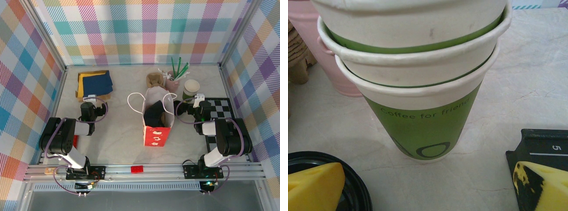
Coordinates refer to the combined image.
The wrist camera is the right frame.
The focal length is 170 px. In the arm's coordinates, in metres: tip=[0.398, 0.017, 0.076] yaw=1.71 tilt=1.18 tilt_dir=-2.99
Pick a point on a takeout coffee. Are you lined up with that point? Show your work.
Takeout coffee: at (432, 127)
Spot straight below the gripper: (431, 200)
Error right in the picture ~ 0.003 m
Error up in the picture ~ 0.022 m
Picture right, in the arm's axes = (cos(yaw), sin(yaw)) = (cos(1.71), sin(1.71)) = (-0.139, 0.990)
Picture up, in the arm's axes = (-sin(yaw), cos(yaw)) = (-0.990, -0.139)
Move = error right * picture right + error up * picture up = 0.003 * (-0.139, 0.990) + 0.022 * (-0.990, -0.139) = (-0.022, 0.000) m
Target = tip + move = (0.398, 0.017) + (-0.022, 0.000) = (0.376, 0.017) m
Distance to move = sqrt((-0.022)**2 + 0.000**2) = 0.022 m
Lined up (within 0.02 m)? 0.022 >= 0.02, so no
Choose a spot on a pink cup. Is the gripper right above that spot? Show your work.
Pink cup: at (324, 59)
Spot straight below the gripper: (431, 200)
Error right in the picture ~ -0.110 m
Error up in the picture ~ 0.123 m
Picture right, in the arm's axes = (cos(yaw), sin(yaw)) = (cos(1.71), sin(1.71)) = (-0.139, 0.990)
Picture up, in the arm's axes = (-sin(yaw), cos(yaw)) = (-0.990, -0.139)
Move = error right * picture right + error up * picture up = -0.110 * (-0.139, 0.990) + 0.123 * (-0.990, -0.139) = (-0.106, -0.126) m
Target = tip + move = (0.398, 0.017) + (-0.106, -0.126) = (0.292, -0.109) m
Distance to move = sqrt((-0.106)**2 + (-0.126)**2) = 0.165 m
Lined up (within 0.02 m)? 0.165 >= 0.02, so no
